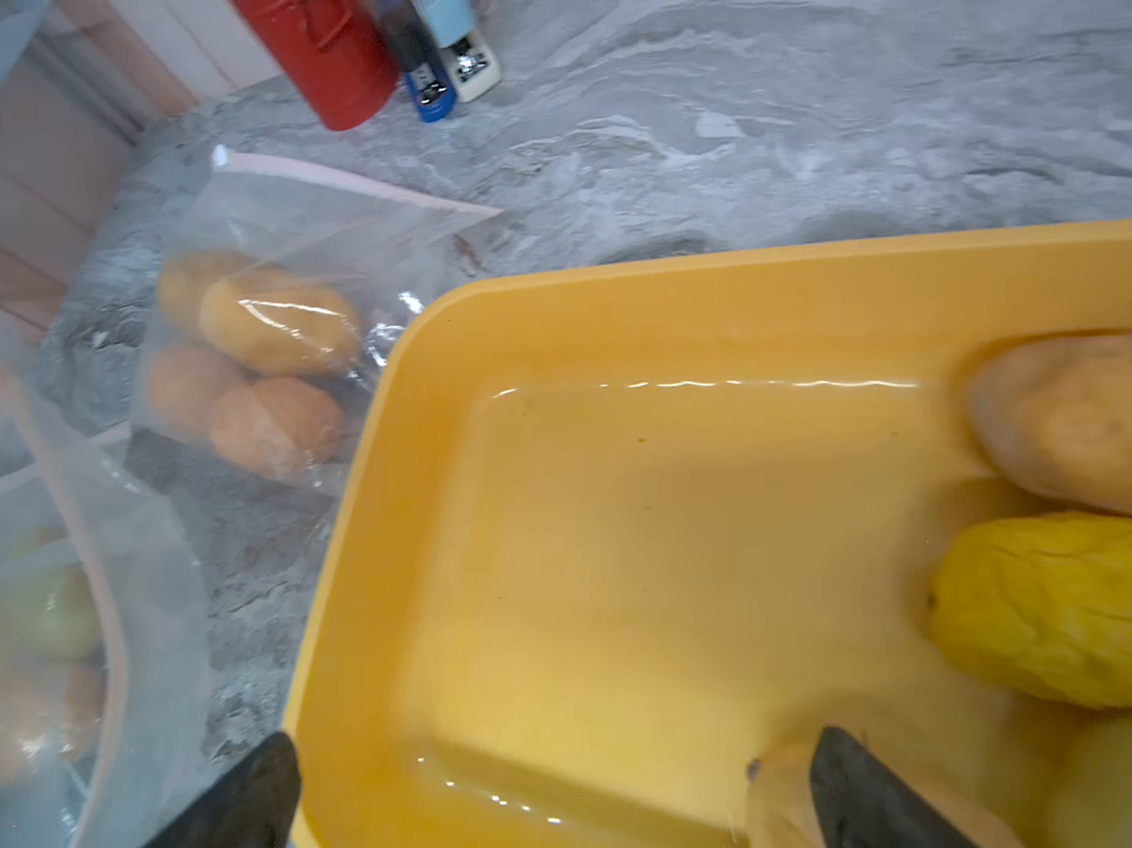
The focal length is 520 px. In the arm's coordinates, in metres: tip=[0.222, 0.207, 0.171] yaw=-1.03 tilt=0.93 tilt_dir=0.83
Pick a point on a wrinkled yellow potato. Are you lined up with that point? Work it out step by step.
Wrinkled yellow potato: at (785, 839)
Going straight down, the gripper lands at: (689, 732)
Error right in the image ≈ 0.035 m
Error up in the image ≈ -0.028 m
Image right, in the arm's axes = (cos(yaw), sin(yaw)) = (cos(-1.03), sin(-1.03)) = (0.515, -0.857)
Image up, in the arm's axes = (-sin(yaw), cos(yaw)) = (0.857, 0.515)
Move = error right × image right + error up × image up = 0.035 × (0.515, -0.857) + (-0.028) × (0.857, 0.515) = (-0.006, -0.044) m
Target = tip + move = (0.222, 0.207) + (-0.006, -0.044) = (0.216, 0.163) m
Distance to move = √((-0.006)² + (-0.044)²) = 0.044 m
Lined up (within 0.02 m)? 0.044 ≥ 0.02, so no
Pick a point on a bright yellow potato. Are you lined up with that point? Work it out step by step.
Bright yellow potato: at (1093, 611)
Going straight down, the gripper lands at: (689, 732)
Error right in the image ≈ 0.132 m
Error up in the image ≈ 0.035 m
Image right, in the arm's axes = (cos(yaw), sin(yaw)) = (cos(-1.03), sin(-1.03)) = (0.515, -0.857)
Image up, in the arm's axes = (-sin(yaw), cos(yaw)) = (0.857, 0.515)
Move = error right × image right + error up × image up = 0.132 × (0.515, -0.857) + 0.035 × (0.857, 0.515) = (0.098, -0.095) m
Target = tip + move = (0.222, 0.207) + (0.098, -0.095) = (0.320, 0.112) m
Distance to move = √(0.098² + (-0.095)²) = 0.136 m
Lined up (within 0.02 m)? 0.136 ≥ 0.02, so no
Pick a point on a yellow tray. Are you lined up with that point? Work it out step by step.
Yellow tray: at (670, 477)
Going straight down, the gripper lands at: (689, 732)
Error right in the image ≈ 0.001 m
Error up in the image ≈ 0.112 m
Image right, in the arm's axes = (cos(yaw), sin(yaw)) = (cos(-1.03), sin(-1.03)) = (0.515, -0.857)
Image up, in the arm's axes = (-sin(yaw), cos(yaw)) = (0.857, 0.515)
Move = error right × image right + error up × image up = 0.001 × (0.515, -0.857) + 0.112 × (0.857, 0.515) = (0.096, 0.057) m
Target = tip + move = (0.222, 0.207) + (0.096, 0.057) = (0.318, 0.264) m
Distance to move = √(0.096² + 0.057²) = 0.112 m
Lined up (within 0.02 m)? 0.112 ≥ 0.02, so no
